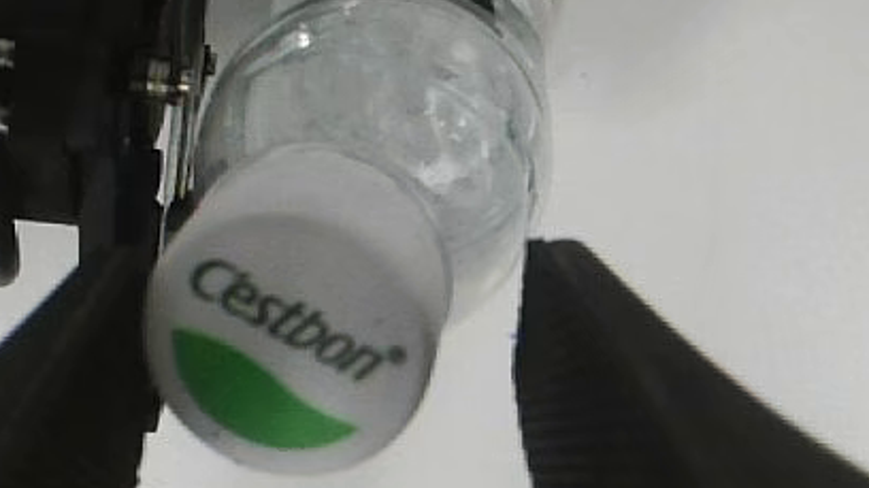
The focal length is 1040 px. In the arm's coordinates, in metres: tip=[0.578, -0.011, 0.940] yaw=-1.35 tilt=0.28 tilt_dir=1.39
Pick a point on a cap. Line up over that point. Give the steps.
Cap: pixel (299, 344)
Going straight down, the gripper lands at: (333, 320)
Gap right in the picture ~ 0.000 m
Gap up in the picture ~ 0.004 m
Picture right, in the arm's axes = (cos(yaw), sin(yaw)) = (cos(-1.35), sin(-1.35)) = (0.219, -0.976)
Picture up, in the arm's axes = (-sin(yaw), cos(yaw)) = (0.976, 0.219)
Move = gap right * picture right + gap up * picture up = 0.000 * (0.219, -0.976) + 0.004 * (0.976, 0.219) = (0.004, 0.001) m
New position = tip + move = (0.578, -0.011) + (0.004, 0.001) = (0.582, -0.010) m
Distance to move = sqrt(0.004**2 + 0.001**2) = 0.004 m
Lined up before moving (within 0.02 m)? 0.004 < 0.02, so yes
